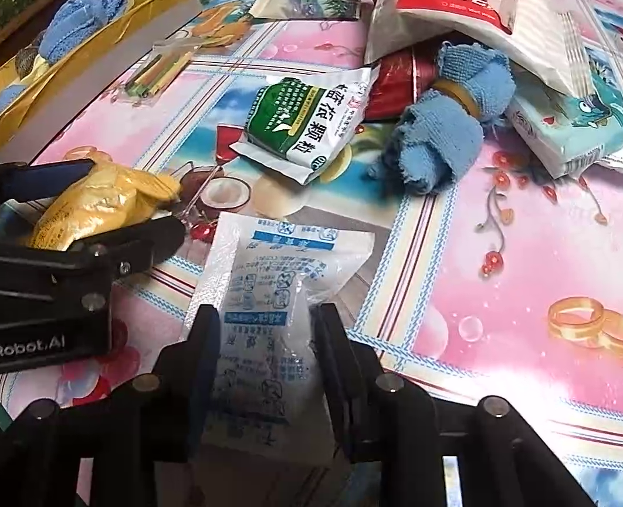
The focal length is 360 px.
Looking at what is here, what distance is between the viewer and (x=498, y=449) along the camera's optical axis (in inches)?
2.34

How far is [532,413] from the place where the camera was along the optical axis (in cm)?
10.4

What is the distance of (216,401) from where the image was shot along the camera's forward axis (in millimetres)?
110

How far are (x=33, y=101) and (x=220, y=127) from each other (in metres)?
0.143

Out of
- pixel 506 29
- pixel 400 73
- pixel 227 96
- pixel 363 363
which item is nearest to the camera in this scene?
pixel 363 363

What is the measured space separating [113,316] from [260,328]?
7.6 centimetres

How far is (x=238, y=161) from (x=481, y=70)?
12.5 cm

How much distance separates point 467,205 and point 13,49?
47.14 inches

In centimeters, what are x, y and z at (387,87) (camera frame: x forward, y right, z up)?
(16.9, 4.1, 8.3)

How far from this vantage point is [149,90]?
216 mm

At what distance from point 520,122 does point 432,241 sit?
0.244 ft

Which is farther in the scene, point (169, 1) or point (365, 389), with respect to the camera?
point (169, 1)

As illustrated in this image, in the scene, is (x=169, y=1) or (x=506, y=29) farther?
(x=169, y=1)

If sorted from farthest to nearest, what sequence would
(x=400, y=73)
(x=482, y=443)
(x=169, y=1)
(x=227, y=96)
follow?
(x=169, y=1)
(x=227, y=96)
(x=400, y=73)
(x=482, y=443)

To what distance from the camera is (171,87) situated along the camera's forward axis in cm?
21.8

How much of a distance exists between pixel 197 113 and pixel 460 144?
0.496ft

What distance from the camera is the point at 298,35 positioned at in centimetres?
23.0

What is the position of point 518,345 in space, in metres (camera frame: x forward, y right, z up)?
(0.117, 0.078, -0.035)

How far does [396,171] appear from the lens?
155mm

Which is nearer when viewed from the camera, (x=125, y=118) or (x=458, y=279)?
(x=458, y=279)

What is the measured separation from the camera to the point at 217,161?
176 millimetres

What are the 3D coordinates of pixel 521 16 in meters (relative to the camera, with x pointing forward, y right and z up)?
(0.124, 0.106, 0.108)

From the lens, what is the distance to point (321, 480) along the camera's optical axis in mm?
103
